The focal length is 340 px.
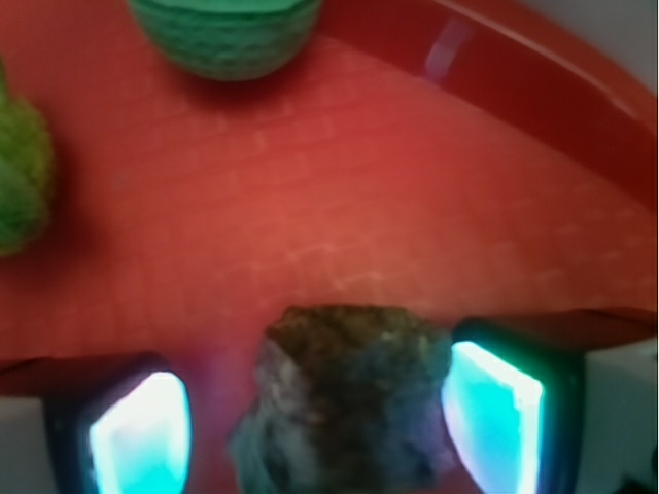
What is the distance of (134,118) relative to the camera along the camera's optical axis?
3.30 inches

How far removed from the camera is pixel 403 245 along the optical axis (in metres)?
0.076

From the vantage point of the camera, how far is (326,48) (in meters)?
0.086

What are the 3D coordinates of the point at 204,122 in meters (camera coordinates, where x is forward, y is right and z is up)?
(0.083, -0.027, 0.032)

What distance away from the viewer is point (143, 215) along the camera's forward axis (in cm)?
7.9

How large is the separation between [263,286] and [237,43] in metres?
0.049

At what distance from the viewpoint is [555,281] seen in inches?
2.87

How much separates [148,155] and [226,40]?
0.035 meters

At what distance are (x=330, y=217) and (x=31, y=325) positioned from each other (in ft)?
0.248

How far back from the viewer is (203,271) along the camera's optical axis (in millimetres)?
77

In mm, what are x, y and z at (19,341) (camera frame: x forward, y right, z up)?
(75, -70, -21)

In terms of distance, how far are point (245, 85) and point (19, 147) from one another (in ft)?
0.169

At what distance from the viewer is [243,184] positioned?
0.262 ft

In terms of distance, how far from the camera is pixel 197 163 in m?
0.081

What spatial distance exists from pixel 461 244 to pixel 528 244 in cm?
1.5

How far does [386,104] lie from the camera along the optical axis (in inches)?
3.23

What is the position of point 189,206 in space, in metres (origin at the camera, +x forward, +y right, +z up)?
(0.079, -0.029, 0.011)

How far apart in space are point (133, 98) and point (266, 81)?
3.5cm
